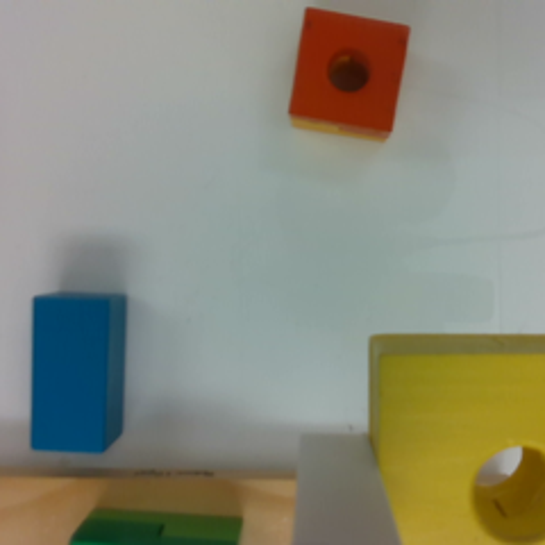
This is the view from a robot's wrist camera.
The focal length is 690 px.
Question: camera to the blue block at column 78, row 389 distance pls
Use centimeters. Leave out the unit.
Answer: 27

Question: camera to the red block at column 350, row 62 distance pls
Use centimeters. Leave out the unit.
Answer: 27

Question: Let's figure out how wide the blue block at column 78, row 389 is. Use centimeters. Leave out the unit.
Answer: 3

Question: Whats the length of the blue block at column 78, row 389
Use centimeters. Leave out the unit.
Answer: 6

